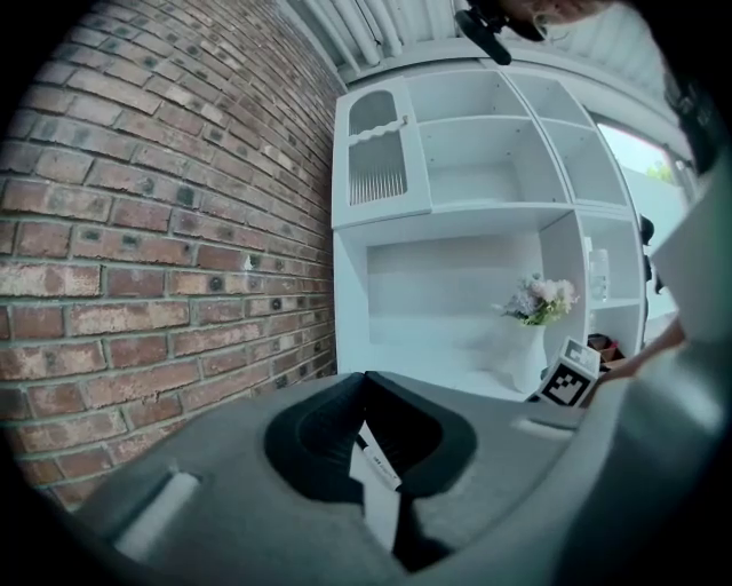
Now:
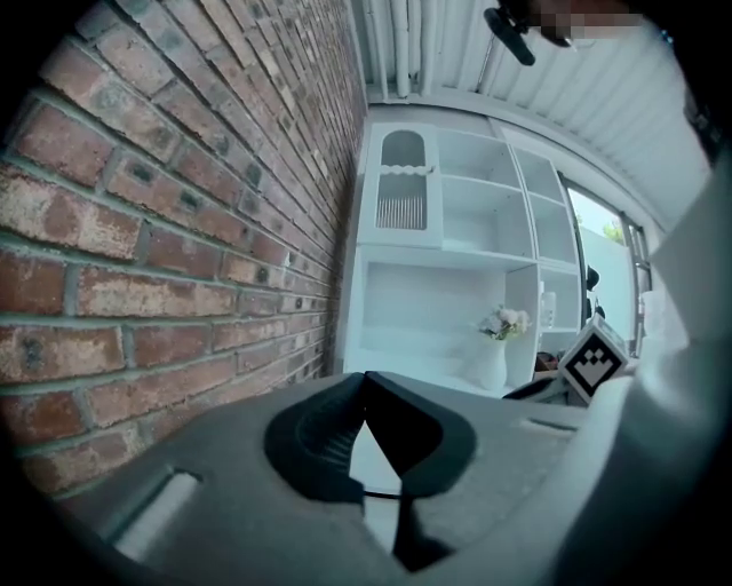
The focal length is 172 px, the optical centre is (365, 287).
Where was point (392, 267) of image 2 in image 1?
[395, 247]
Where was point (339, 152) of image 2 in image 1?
[307, 140]
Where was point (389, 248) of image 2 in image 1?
[371, 226]
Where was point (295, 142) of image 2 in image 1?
[233, 148]
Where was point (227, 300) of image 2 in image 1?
[179, 312]
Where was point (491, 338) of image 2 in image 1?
[523, 323]
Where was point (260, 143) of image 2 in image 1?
[186, 167]
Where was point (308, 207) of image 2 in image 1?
[268, 205]
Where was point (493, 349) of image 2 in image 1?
[528, 337]
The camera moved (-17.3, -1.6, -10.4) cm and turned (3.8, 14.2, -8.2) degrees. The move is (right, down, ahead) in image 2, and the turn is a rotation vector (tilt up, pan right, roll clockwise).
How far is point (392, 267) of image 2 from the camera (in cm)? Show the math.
In image 1: (395, 247)
Lens distortion: small
Corrected for the turn = (395, 247) rotated by (-3.8, -14.2, 8.2) degrees = (357, 261)
Shift in x = 357 − 392 = -35 px
Pixels from centre = 357 − 365 = -8 px
Depth = (focal length × move right − pixels from centre × move ahead) / shift = (172 × (-17.3) − (-8) × (-10.4)) / (-35) = (-2975.6 − 83.2) / (-35) = -3058.8 / (-35) = 87.4 cm
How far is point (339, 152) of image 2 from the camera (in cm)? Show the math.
In image 1: (307, 140)
Lens distortion: too large to triangulate
Depth ≈ 64.0 cm
